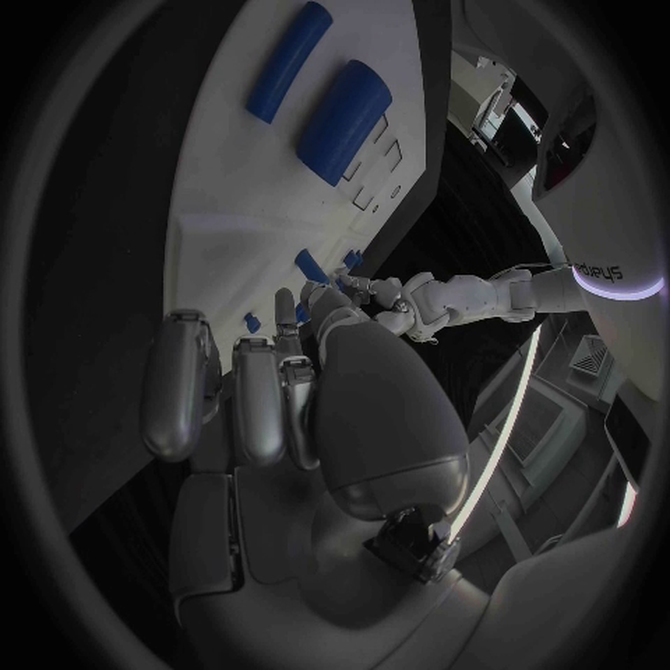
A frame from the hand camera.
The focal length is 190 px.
By my estimate, the point at (307, 159) is 8.7 cm from the camera.
By my estimate, the point at (212, 218) is 8.3 cm from the camera.
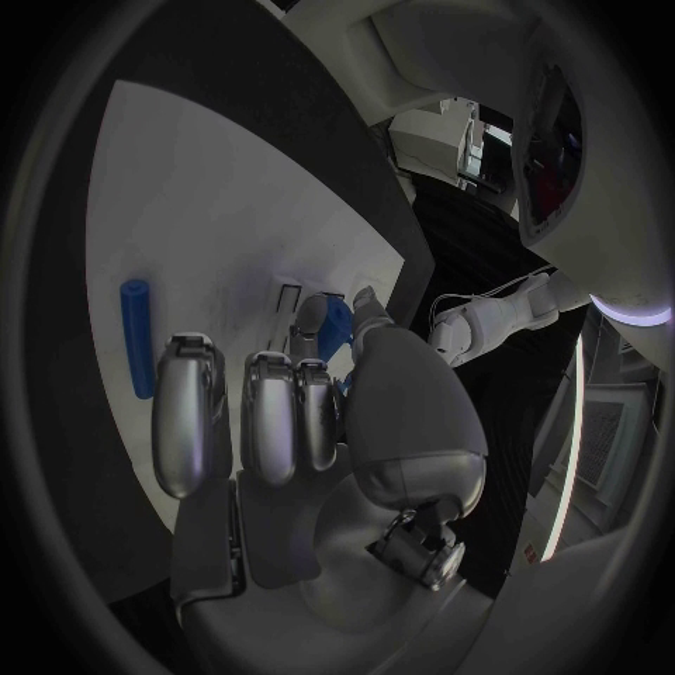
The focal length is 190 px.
By my estimate, the point at (364, 266) is 22.9 cm from the camera.
By my estimate, the point at (431, 155) is 104.2 cm from the camera.
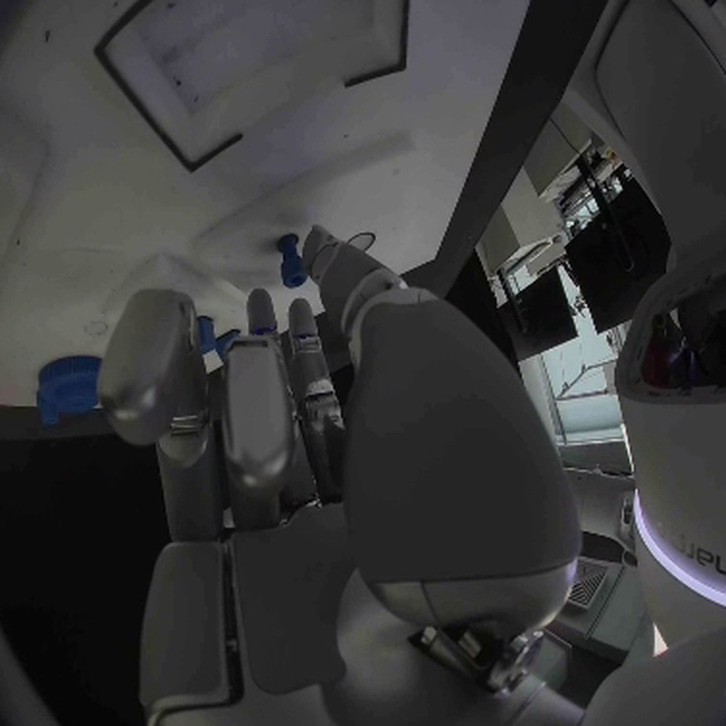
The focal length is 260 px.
By my estimate, the point at (551, 164) is 67.8 cm from the camera.
By my estimate, the point at (592, 397) is 262.7 cm from the camera.
